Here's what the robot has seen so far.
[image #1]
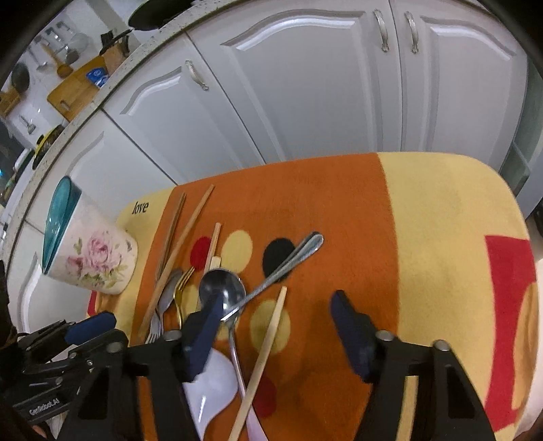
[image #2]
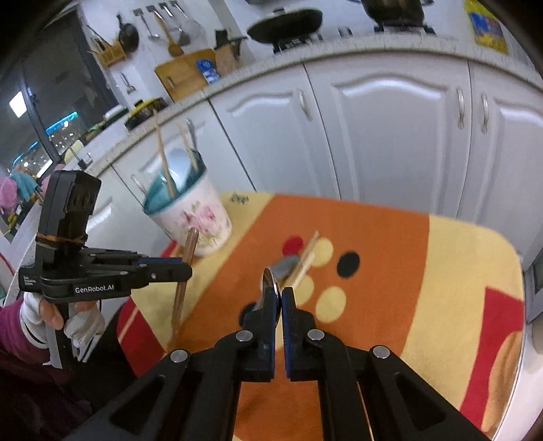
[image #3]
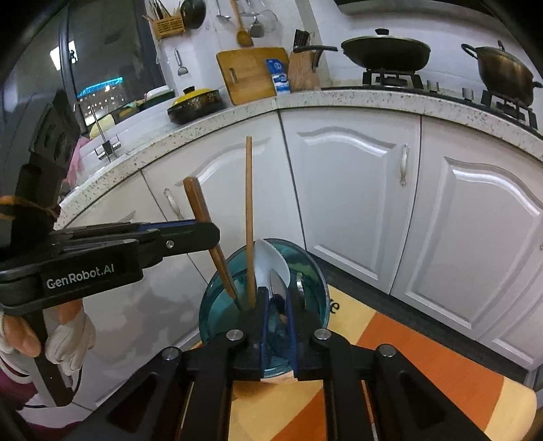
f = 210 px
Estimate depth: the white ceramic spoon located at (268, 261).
17.3 centimeters
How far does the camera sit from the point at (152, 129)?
77.4 centimeters
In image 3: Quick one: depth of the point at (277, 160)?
69.0 centimeters
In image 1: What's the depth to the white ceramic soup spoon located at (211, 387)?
11.9 centimeters
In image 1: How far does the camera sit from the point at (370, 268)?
13.2 centimeters
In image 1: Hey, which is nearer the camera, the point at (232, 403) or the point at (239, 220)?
the point at (232, 403)
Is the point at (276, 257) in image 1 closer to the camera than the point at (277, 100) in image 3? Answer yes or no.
yes
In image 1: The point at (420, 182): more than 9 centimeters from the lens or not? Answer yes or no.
yes
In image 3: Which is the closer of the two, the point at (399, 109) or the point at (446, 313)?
the point at (399, 109)
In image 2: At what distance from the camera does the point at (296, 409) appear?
14.4 centimeters
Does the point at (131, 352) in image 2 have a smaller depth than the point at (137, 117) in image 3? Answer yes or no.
yes
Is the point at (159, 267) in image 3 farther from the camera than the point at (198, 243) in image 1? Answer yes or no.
yes
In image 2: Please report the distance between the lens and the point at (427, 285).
17.1 centimeters
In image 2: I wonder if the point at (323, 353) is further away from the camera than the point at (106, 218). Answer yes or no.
no
